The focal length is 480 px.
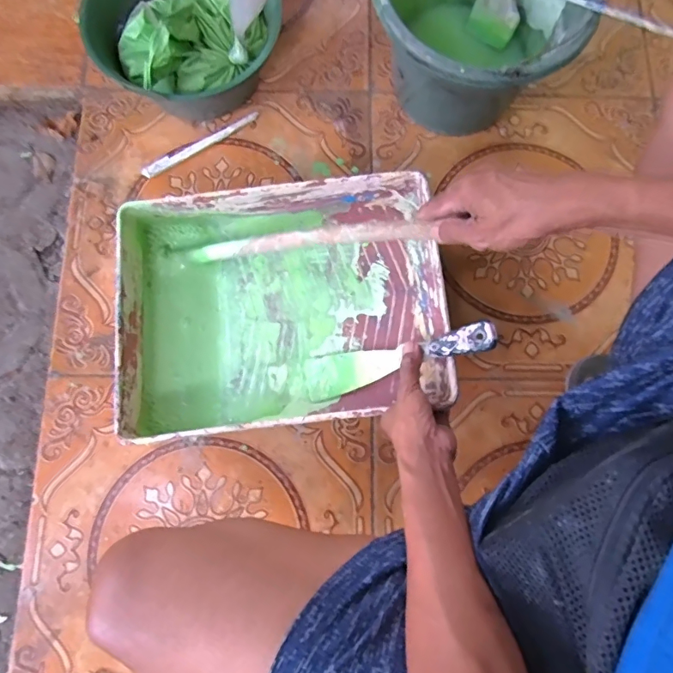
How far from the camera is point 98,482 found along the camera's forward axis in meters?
0.575

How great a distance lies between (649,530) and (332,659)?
210 millimetres

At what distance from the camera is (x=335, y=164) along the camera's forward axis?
66.2 centimetres

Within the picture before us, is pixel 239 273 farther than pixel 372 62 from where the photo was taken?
No

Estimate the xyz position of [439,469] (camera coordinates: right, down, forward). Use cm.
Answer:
(8.6, 11.1, 40.0)

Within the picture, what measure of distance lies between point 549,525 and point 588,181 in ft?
0.773

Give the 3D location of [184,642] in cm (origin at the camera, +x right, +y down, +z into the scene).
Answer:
(-10.3, 20.8, 32.9)

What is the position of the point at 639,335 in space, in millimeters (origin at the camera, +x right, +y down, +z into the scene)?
(264, -1, 421)

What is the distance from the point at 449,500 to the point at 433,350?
15.6cm

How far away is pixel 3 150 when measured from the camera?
2.271 feet

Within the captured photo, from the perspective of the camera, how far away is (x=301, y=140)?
2.194 feet

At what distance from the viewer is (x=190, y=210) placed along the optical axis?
0.580m

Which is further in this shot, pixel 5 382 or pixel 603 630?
pixel 5 382

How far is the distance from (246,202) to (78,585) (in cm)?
48.2

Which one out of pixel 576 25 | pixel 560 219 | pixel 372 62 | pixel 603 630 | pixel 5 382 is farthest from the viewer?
pixel 372 62

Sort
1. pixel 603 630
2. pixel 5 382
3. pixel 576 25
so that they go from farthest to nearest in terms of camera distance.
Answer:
pixel 5 382 > pixel 576 25 > pixel 603 630

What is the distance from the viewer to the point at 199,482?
0.576 metres

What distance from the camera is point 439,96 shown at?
57.8 cm

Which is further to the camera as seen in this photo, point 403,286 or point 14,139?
point 14,139

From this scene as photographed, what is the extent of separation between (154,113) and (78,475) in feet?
1.608

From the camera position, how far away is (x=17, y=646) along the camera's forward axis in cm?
53.9

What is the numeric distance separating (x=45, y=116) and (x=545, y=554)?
2.679 ft

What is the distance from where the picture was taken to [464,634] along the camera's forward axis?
29.4cm
